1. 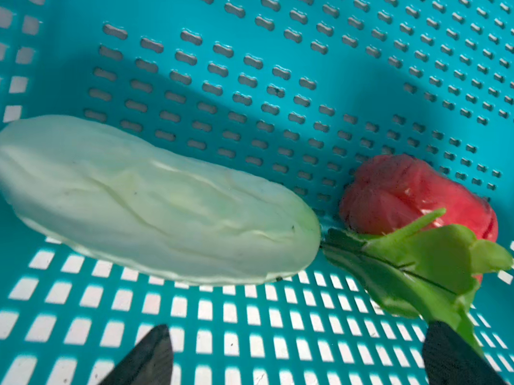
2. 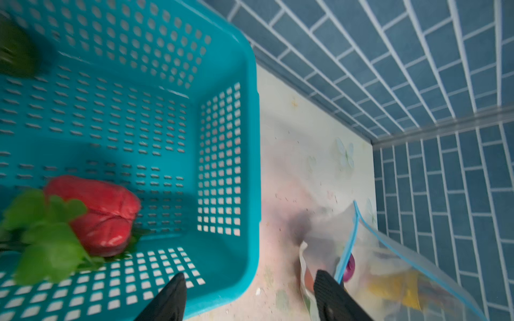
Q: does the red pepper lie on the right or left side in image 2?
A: Left
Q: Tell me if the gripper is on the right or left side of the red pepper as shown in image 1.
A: Left
